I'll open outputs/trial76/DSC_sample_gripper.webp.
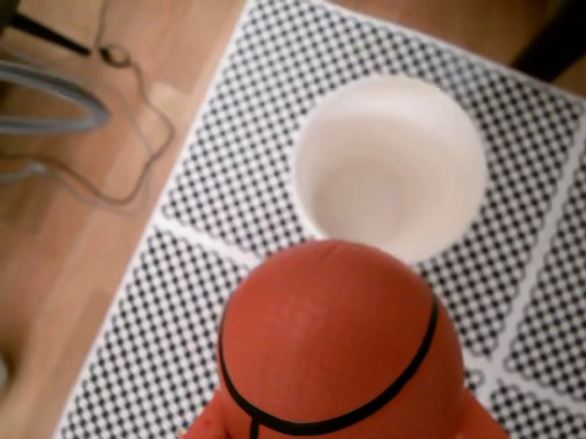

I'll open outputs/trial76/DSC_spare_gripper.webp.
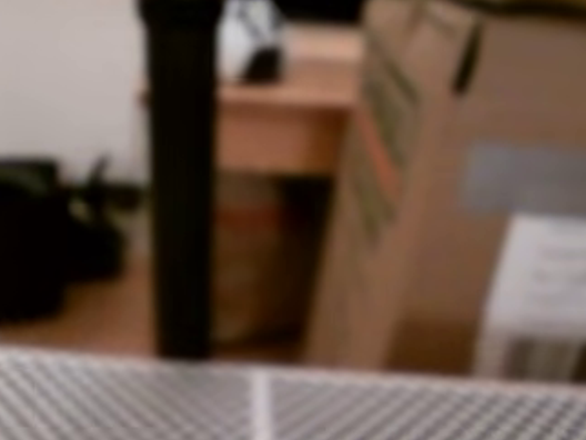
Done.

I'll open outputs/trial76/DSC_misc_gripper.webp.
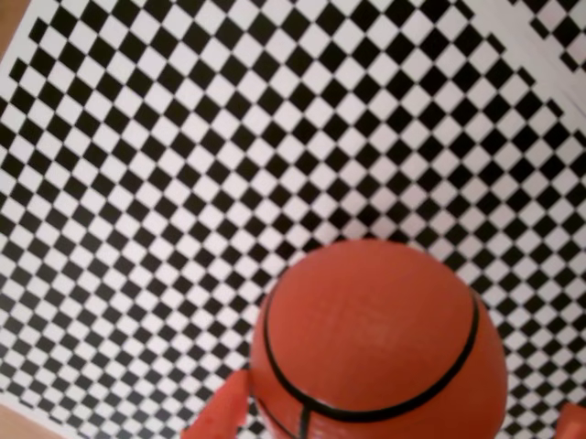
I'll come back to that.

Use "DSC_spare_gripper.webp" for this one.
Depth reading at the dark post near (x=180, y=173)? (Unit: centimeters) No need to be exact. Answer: I'd estimate 31 centimeters.
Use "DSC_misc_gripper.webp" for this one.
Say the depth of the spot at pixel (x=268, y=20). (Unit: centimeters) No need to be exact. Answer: Maybe 9 centimeters.
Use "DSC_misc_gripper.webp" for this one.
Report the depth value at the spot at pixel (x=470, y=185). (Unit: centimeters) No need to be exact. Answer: The spot at pixel (x=470, y=185) sits about 10 centimeters away.
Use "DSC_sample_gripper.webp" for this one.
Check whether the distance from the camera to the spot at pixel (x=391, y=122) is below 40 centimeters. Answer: yes
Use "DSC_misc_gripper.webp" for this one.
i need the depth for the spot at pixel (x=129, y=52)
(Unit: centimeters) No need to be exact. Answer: Depth: 9 centimeters.
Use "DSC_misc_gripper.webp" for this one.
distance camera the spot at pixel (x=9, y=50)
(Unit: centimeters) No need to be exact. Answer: Roughly 10 centimeters.
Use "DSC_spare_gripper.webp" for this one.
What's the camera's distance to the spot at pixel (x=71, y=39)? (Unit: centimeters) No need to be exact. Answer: Approximately 65 centimeters.
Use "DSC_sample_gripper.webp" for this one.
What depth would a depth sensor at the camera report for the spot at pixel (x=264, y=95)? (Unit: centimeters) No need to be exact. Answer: It's about 26 centimeters away.
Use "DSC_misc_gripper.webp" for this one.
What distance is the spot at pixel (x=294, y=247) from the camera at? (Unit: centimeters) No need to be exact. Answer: I'd estimate 11 centimeters.
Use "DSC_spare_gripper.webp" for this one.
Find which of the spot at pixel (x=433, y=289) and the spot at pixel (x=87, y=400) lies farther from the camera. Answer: The spot at pixel (x=433, y=289), it's more distant.
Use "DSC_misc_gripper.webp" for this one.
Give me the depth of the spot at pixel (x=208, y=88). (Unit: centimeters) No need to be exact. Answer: 10 centimeters, roughly.
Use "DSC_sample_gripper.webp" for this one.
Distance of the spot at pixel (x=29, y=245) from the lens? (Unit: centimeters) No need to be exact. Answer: 87 centimeters or so.
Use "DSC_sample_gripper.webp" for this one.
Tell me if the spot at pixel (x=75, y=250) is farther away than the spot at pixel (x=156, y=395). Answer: yes
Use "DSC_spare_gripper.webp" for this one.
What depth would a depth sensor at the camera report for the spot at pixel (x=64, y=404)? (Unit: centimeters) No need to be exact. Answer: Roughly 28 centimeters.
